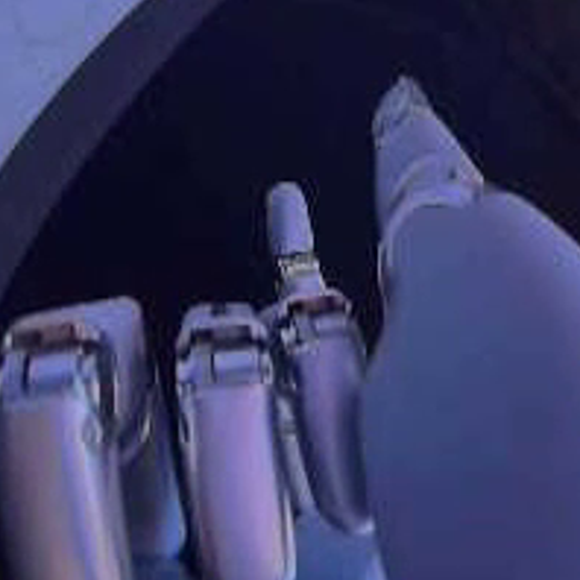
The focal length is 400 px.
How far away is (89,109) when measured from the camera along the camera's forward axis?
0.262 meters

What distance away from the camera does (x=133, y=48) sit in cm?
27.1

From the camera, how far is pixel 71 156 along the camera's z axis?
0.881 ft

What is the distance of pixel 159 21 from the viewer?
0.280m

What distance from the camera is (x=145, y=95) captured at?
311 mm
